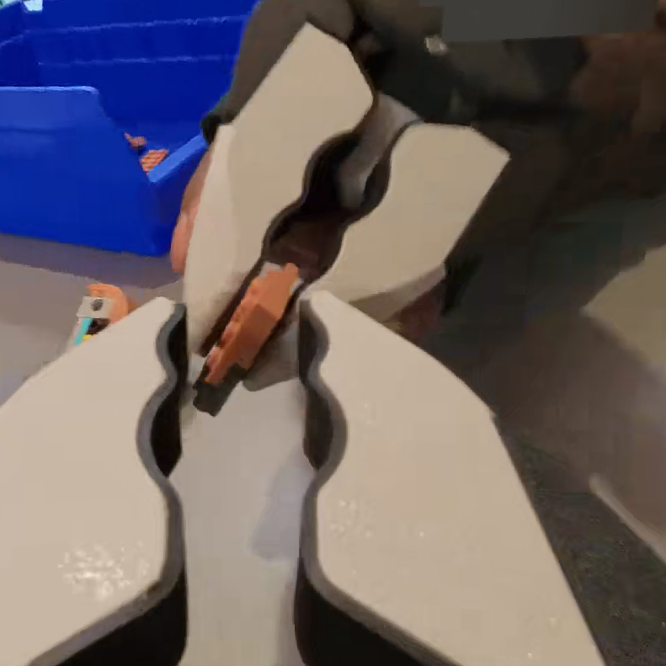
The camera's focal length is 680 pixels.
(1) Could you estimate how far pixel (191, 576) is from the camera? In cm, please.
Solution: 21.7 cm
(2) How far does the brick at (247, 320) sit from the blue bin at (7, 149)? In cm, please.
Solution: 30.6 cm
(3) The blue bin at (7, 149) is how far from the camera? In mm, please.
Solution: 373 mm
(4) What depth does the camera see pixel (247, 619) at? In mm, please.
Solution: 203 mm
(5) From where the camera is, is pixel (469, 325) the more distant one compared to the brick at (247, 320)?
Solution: yes
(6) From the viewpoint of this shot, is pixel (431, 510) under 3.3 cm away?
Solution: no
